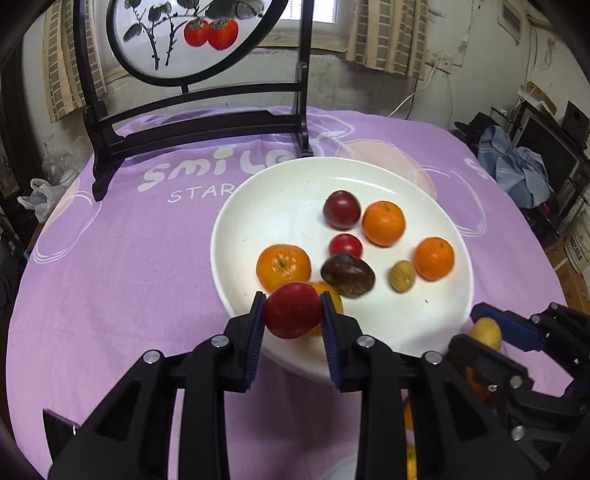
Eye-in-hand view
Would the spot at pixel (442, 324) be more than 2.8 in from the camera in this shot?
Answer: Yes.
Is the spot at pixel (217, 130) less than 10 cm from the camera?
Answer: No.
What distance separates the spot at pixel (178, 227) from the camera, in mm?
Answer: I'd estimate 225 mm.
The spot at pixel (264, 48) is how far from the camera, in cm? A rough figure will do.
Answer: 62 cm, roughly.
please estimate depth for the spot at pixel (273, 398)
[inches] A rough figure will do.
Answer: 5 in.
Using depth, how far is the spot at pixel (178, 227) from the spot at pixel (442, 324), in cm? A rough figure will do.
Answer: Best guess: 28 cm.
